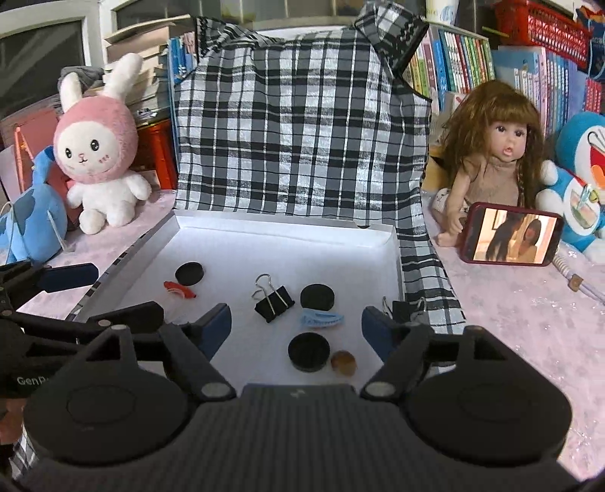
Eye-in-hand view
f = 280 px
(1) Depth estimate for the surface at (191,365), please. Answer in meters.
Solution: 0.064 m.
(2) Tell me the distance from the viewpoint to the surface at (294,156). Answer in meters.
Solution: 0.411 m.
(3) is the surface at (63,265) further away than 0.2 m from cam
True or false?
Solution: True.
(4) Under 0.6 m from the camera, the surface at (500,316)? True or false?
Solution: True.
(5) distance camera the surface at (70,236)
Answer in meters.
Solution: 0.404 m.
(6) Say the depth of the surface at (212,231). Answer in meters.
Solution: 0.381 m.
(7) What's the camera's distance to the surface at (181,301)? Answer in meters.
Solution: 0.280 m.
